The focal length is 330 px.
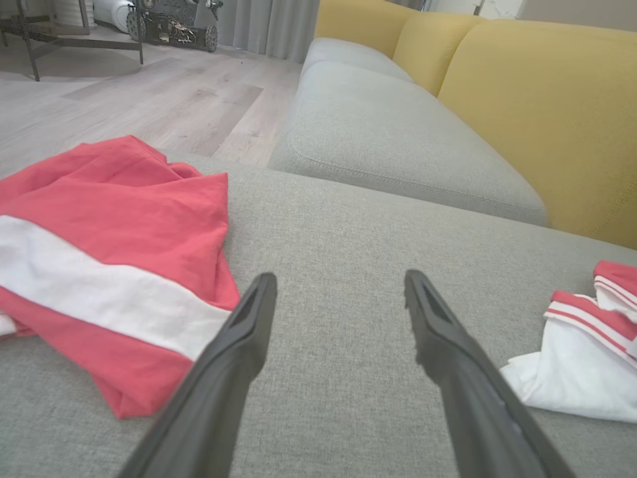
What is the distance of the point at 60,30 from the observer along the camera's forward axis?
91.96 inches

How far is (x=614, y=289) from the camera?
0.861 ft

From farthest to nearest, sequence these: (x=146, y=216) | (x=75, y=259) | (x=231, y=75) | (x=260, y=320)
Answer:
1. (x=231, y=75)
2. (x=146, y=216)
3. (x=75, y=259)
4. (x=260, y=320)

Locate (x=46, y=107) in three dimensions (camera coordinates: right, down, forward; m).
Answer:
(-1.062, -0.516, 1.309)

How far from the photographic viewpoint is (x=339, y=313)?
22.1 cm

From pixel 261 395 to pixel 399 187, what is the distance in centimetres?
47.0

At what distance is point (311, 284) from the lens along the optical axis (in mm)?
239

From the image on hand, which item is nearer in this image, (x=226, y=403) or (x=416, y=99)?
(x=226, y=403)

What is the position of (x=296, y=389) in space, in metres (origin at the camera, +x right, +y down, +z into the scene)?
(-0.012, 0.083, 0.175)

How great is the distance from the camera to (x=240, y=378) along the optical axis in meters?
0.074

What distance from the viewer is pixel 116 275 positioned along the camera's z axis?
174 mm

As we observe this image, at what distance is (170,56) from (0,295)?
2.782 m

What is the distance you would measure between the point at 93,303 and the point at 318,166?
44.2cm

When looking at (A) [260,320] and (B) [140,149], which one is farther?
(B) [140,149]

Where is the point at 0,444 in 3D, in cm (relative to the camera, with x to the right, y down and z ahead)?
(-13.8, 8.9, 13.6)

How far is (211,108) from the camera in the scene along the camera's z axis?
168.0 centimetres

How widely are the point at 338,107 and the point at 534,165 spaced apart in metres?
0.485

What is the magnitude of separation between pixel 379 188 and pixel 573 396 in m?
0.434

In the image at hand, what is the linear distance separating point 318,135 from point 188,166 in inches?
14.58

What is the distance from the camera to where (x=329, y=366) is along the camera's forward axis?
0.188m

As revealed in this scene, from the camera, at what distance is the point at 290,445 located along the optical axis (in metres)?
0.153

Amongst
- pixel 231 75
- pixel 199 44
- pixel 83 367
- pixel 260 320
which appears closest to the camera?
pixel 260 320

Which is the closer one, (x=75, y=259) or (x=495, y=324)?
(x=75, y=259)
